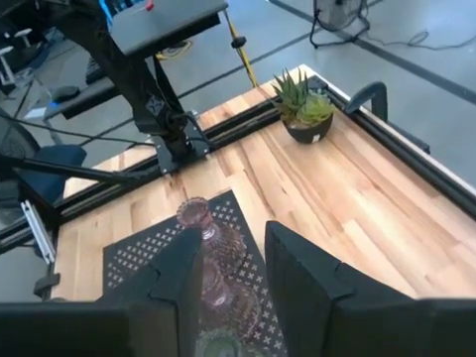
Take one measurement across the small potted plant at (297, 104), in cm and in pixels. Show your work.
Real size ≈ 14.3 cm
Edge pixels: (278, 85), (326, 133)
Size in the image = sqrt((326 - 278)^2 + (133 - 85)^2) = 68 px
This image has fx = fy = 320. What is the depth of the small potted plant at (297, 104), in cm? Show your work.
Depth = focal length * real size / size in the image = 320 * 14.3 / 68 = 67.3 cm
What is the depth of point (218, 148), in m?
0.784
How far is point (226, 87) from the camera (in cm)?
270.5
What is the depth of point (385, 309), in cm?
4.7
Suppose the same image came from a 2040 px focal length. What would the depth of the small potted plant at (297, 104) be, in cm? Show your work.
Depth = focal length * real size / size in the image = 2040 * 14.3 / 68 = 429.0 cm
